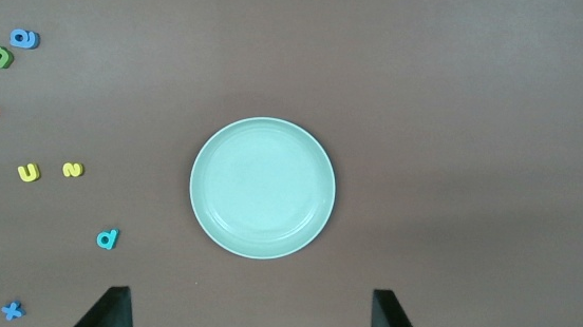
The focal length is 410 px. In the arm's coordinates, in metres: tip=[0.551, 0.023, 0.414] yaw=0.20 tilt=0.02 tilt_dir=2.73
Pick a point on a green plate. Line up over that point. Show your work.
Green plate: at (262, 187)
Going straight down, the gripper lands at: (276, 162)
Gap right in the image ~ -0.021 m
Gap up in the image ~ -0.035 m
Image right, in the arm's axes = (cos(yaw), sin(yaw)) = (cos(0.20), sin(0.20)) = (0.980, 0.199)
Image up, in the arm's axes = (-sin(yaw), cos(yaw)) = (-0.199, 0.980)
Move = gap right * image right + gap up * image up = -0.021 * (0.980, 0.199) + (-0.035) * (-0.199, 0.980) = (-0.014, -0.038) m
Target = tip + move = (0.551, 0.023) + (-0.014, -0.038) = (0.537, -0.015) m
Length of the move = sqrt((-0.014)**2 + (-0.038)**2) = 0.040 m
Lined up before the move (within 0.02 m)? 0.040 >= 0.02, so no
